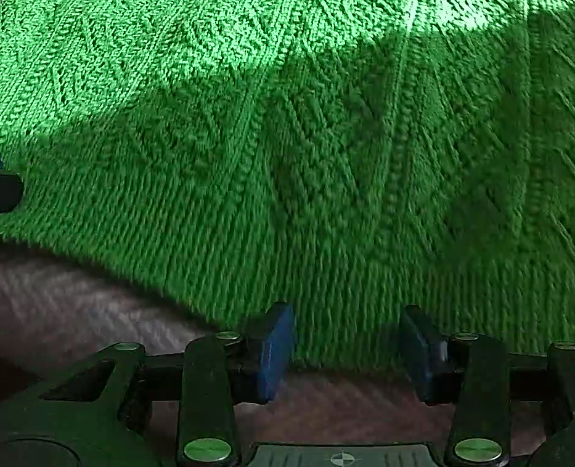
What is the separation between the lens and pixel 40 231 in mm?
168

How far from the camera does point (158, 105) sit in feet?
0.666

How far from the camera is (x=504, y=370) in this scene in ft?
0.254

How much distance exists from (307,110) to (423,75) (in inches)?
2.44

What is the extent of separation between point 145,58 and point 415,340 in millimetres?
193

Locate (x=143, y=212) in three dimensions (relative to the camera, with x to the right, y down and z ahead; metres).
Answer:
(-0.057, -0.008, 0.175)

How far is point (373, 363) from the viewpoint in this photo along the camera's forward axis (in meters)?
0.150

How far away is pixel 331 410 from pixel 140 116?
14.9 cm

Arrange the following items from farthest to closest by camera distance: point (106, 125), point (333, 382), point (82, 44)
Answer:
point (82, 44) → point (106, 125) → point (333, 382)

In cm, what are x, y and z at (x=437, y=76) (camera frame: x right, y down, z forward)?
(7.3, -7.8, 21.0)

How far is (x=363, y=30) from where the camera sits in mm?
226

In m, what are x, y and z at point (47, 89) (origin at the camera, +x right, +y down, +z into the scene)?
(-0.129, -0.073, 0.211)

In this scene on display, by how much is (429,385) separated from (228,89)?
0.533 ft

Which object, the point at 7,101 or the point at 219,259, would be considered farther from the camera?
the point at 7,101

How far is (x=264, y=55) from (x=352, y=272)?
0.396 ft

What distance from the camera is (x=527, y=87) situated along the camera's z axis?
0.203 m

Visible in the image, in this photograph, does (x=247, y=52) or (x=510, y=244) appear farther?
(x=247, y=52)

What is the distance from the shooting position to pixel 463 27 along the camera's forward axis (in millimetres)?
227

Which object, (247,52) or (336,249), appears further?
(247,52)

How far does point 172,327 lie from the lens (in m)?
0.154

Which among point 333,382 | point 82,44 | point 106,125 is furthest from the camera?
point 82,44

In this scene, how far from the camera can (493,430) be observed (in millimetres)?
60

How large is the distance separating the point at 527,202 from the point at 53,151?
8.25 inches
